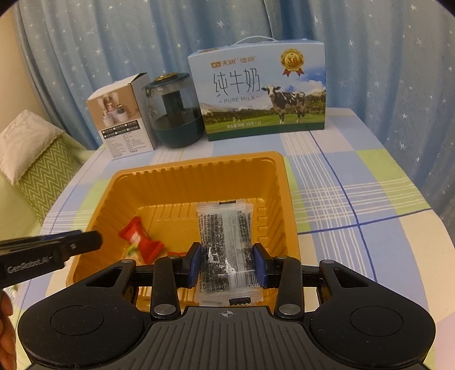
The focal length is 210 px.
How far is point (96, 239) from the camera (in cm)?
16.1
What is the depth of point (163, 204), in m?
0.350
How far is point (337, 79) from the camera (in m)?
0.508
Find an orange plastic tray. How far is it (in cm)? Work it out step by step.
Position in the image: (163, 194)
Endpoints: (171, 163), (181, 251)
Apparent size = √((181 − 171)² + (251 − 163)²) = 89 px
Actual size ≈ 13.1 cm
Distance from the camera = focal length × actual size ÷ apparent size = 210 × 13.1 ÷ 89 = 30.9 cm
